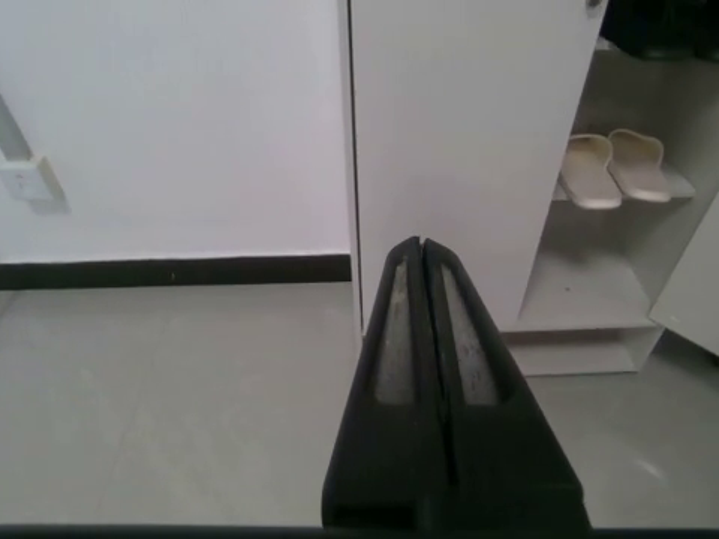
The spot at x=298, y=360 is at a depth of 1037 mm.
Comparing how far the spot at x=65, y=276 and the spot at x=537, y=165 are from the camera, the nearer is the spot at x=537, y=165.
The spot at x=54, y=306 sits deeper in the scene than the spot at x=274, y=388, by 167 mm.
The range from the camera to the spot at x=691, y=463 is 858 mm.
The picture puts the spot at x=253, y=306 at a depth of 1141 mm.
